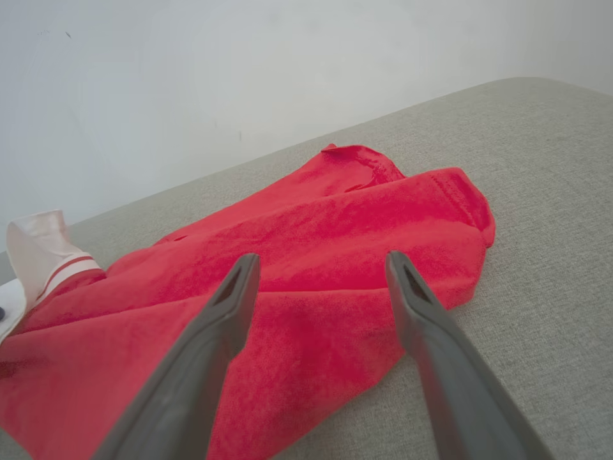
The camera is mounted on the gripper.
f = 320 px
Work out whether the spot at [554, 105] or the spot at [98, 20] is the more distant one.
the spot at [98, 20]
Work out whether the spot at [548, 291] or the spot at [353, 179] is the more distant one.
the spot at [353, 179]
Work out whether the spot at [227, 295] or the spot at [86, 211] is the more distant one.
the spot at [86, 211]
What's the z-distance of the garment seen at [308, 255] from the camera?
19.6 cm
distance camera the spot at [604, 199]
19.4 cm
